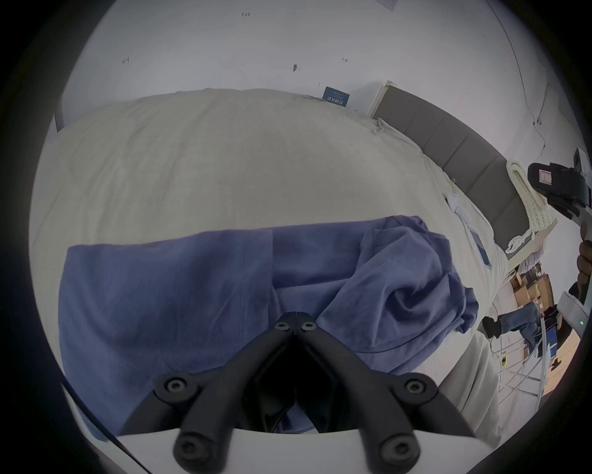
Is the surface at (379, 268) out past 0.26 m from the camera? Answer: nope
